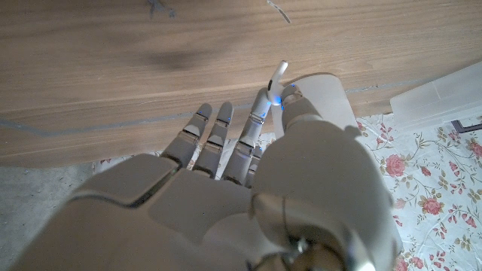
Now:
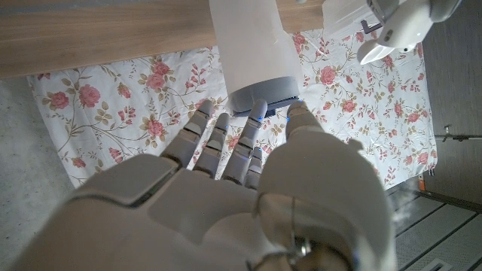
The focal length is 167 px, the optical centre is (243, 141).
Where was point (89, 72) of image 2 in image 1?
hidden
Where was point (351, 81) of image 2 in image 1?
[429, 174]
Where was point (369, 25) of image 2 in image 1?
[464, 125]
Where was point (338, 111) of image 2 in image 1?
[417, 211]
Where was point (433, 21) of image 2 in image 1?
out of view
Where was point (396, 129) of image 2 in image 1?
out of view
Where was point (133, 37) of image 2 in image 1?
hidden
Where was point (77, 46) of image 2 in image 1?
[138, 143]
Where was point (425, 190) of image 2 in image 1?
out of view
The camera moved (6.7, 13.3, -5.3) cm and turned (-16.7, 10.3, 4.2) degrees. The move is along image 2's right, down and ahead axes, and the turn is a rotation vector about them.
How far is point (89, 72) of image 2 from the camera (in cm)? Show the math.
Match in image 1: hidden, so can't triangulate
Estimated depth ≈ 54.8 cm
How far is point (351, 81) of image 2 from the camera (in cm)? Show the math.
Match in image 1: (429, 174)
Lens distortion: small, but non-square pixels can throw off triangulation
Estimated depth ≈ 82.9 cm
